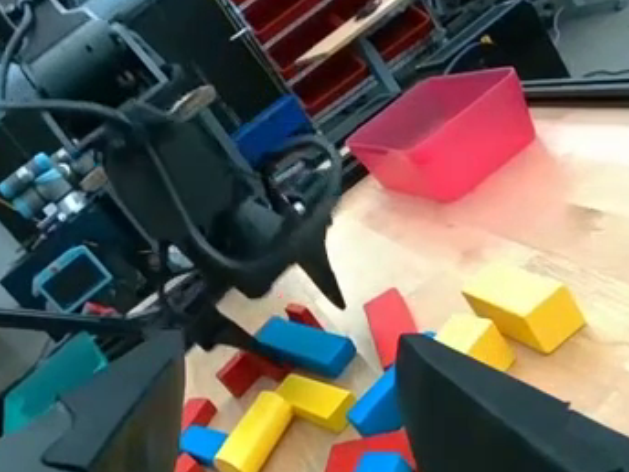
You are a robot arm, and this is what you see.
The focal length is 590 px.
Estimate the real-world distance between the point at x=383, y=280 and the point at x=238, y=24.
4.331 m
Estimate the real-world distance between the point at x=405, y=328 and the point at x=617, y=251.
0.138 m
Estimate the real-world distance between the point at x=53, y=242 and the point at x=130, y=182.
2.583 m
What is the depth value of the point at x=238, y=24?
4.478 m
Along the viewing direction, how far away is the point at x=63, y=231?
2.640 m
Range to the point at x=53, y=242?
2.643 m
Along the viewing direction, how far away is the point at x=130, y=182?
0.319 m
